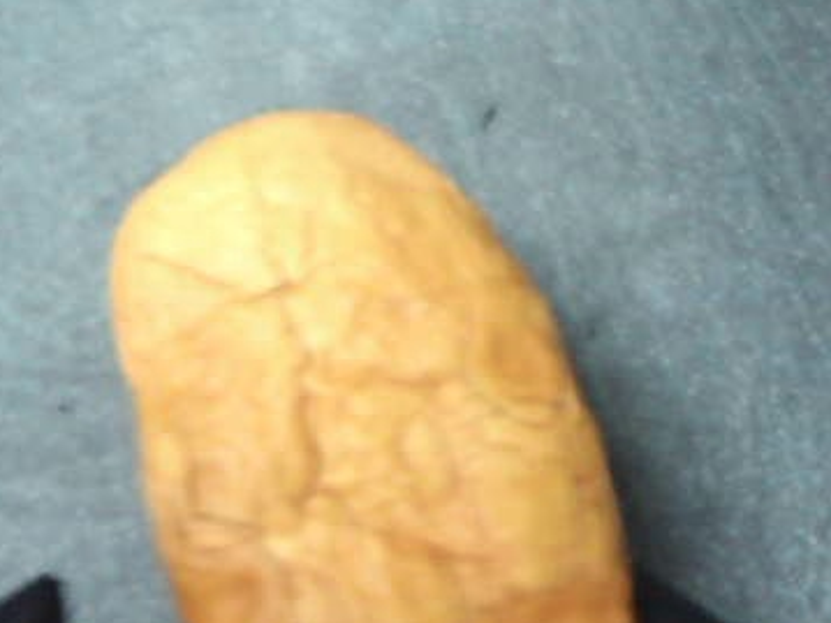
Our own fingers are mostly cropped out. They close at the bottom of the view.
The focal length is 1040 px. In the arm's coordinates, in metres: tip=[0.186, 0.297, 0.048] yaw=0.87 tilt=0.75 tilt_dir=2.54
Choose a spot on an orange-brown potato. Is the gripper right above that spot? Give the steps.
Orange-brown potato: at (376, 499)
Spot straight below the gripper: (344, 606)
Gap right in the image ~ 0.005 m
Gap up in the image ~ 0.008 m
Image right, in the arm's axes = (cos(yaw), sin(yaw)) = (cos(0.87), sin(0.87)) = (0.645, 0.764)
Image up, in the arm's axes = (-sin(yaw), cos(yaw)) = (-0.764, 0.645)
Move = gap right * image right + gap up * image up = 0.005 * (0.645, 0.764) + 0.008 * (-0.764, 0.645) = (-0.003, 0.009) m
Target = tip + move = (0.186, 0.297) + (-0.003, 0.009) = (0.183, 0.306) m
Length of the move = sqrt((-0.003)**2 + 0.009**2) = 0.009 m
Lined up (within 0.02 m)? 0.009 < 0.02, so yes
